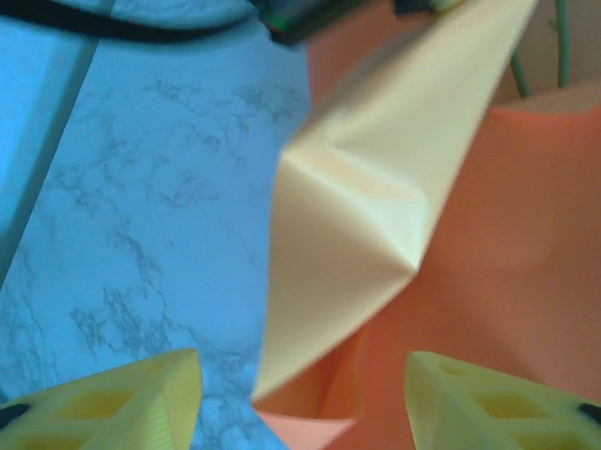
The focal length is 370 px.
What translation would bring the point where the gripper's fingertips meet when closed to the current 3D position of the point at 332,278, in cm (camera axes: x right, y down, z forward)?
(1.2, -1.6, 5.4)

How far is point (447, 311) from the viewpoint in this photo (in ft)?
0.690

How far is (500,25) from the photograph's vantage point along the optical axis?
125 millimetres

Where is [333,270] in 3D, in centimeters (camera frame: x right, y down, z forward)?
(1.3, 1.7, 14.7)

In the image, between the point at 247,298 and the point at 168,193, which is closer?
the point at 247,298

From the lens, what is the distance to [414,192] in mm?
153

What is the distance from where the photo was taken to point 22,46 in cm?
49.4

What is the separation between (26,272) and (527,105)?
1.764 feet

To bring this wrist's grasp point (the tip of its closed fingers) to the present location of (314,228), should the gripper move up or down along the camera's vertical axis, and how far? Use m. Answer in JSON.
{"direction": "up", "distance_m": 0.036}

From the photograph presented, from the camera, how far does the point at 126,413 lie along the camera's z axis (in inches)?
2.44

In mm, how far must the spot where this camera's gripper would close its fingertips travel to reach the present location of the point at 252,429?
197

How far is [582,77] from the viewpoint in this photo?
0.208 metres

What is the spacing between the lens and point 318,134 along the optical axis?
0.135 m

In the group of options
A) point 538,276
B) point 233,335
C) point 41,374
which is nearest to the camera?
point 538,276

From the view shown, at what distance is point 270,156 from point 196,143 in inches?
3.61

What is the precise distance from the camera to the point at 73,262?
1.330 feet

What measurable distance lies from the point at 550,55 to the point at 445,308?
0.164 metres

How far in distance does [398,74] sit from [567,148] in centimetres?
12.9

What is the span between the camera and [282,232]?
0.461 ft

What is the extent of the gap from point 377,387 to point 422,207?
12.0cm

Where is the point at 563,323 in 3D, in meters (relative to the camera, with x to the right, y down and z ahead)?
(0.134, 0.049, 0.186)

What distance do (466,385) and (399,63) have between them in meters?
0.104

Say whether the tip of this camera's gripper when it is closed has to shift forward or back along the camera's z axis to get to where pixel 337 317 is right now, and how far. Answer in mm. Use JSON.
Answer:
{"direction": "forward", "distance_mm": 52}

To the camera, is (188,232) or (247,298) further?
(188,232)

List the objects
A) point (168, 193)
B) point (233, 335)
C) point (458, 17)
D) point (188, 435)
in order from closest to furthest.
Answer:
1. point (188, 435)
2. point (458, 17)
3. point (233, 335)
4. point (168, 193)

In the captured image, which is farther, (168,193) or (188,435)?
(168,193)

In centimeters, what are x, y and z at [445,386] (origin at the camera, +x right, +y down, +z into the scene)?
(2.8, 3.1, 7.1)
